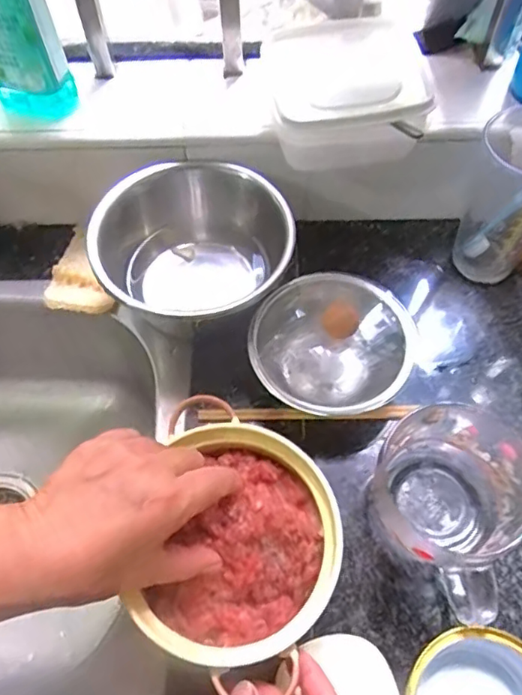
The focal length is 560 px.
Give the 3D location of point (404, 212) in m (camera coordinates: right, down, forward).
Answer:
(0.152, -0.144, 0.591)

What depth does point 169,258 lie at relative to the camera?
1.812 feet

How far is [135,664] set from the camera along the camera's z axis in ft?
1.285

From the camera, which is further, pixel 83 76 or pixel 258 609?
pixel 83 76

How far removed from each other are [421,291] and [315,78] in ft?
0.752

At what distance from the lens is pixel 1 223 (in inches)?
23.50

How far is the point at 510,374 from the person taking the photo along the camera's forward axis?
0.505 metres

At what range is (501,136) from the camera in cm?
49.6

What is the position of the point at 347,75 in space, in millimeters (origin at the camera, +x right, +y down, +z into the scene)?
(83, -261, 534)

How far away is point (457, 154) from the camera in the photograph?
0.523 metres

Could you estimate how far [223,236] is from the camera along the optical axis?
548 mm

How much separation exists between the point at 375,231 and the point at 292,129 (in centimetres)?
18.6

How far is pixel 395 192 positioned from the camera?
22.17 inches

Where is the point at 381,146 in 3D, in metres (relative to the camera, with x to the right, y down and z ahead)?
(0.103, -0.172, 0.477)

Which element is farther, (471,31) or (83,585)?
(471,31)

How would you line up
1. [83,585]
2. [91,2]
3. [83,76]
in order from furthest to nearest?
[83,76]
[91,2]
[83,585]

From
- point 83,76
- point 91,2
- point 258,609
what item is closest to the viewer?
point 258,609

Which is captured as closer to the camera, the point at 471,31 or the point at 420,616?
the point at 420,616

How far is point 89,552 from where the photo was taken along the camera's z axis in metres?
0.297

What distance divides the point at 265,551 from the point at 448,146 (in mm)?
389

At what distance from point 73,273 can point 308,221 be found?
9.77 inches

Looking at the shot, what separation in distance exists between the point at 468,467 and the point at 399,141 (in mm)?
277

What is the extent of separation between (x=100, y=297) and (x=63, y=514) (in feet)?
0.904
